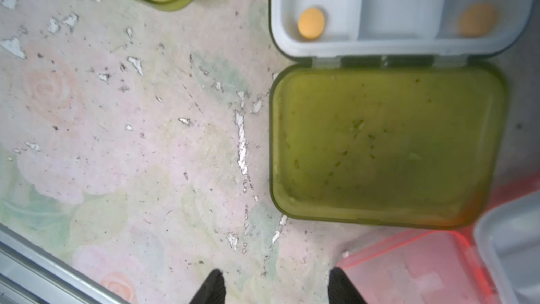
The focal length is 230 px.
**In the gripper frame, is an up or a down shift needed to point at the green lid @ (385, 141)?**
Up.

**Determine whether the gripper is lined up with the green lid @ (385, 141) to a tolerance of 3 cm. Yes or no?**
No.

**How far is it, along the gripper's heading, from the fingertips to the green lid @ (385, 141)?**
41 mm.

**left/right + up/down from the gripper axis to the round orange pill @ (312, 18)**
Right 18 mm, up 89 mm.

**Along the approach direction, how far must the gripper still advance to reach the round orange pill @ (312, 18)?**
53 mm.

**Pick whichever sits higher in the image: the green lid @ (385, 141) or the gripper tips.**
The green lid @ (385, 141).

